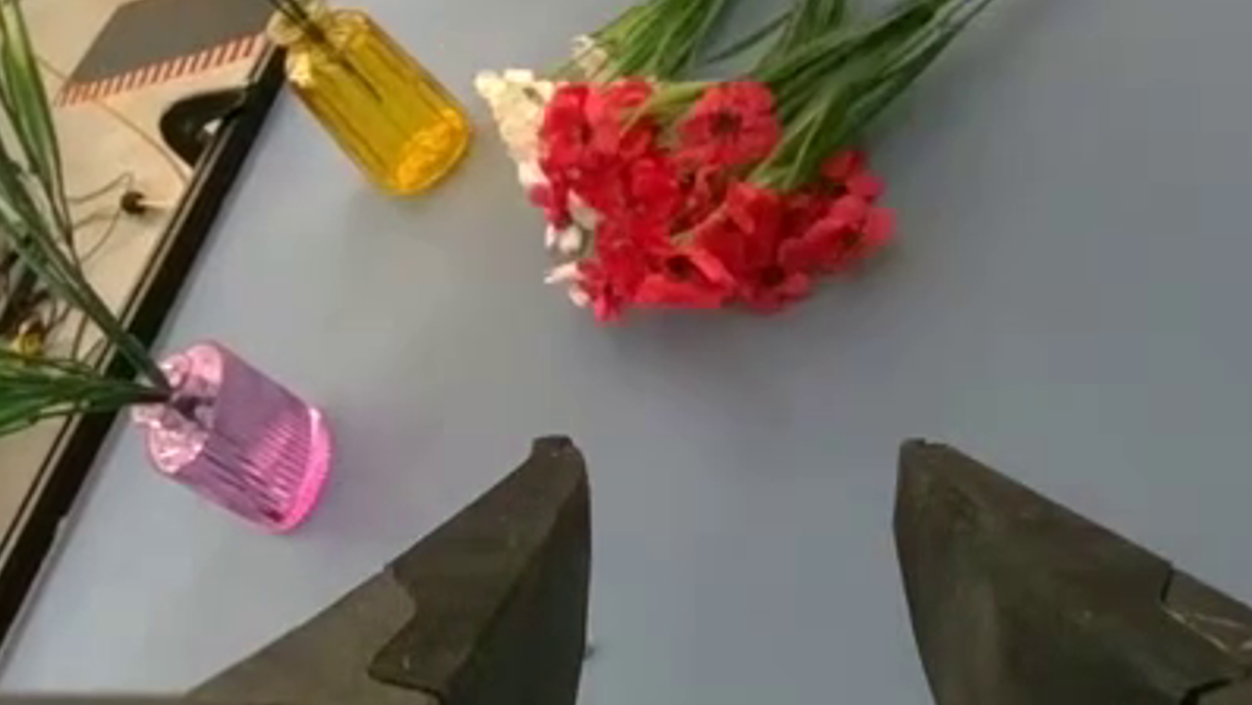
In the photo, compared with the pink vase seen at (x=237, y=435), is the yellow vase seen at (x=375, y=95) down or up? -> Up
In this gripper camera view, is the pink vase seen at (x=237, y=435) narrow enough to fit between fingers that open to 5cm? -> No
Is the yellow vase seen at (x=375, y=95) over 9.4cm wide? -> No
